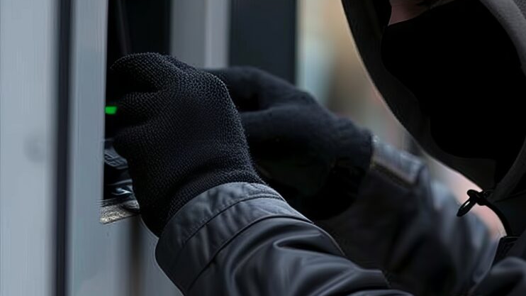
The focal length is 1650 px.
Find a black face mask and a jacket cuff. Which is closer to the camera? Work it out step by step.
Black face mask: at (462, 79), depth: about 142.1 cm
Jacket cuff: at (227, 221), depth: about 127.9 cm
Depths: 127.9 < 142.1
Answer: jacket cuff
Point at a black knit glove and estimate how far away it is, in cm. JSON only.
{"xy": [175, 133], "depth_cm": 131.1}
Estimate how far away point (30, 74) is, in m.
1.271
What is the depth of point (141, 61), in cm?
135.4
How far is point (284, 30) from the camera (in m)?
1.695
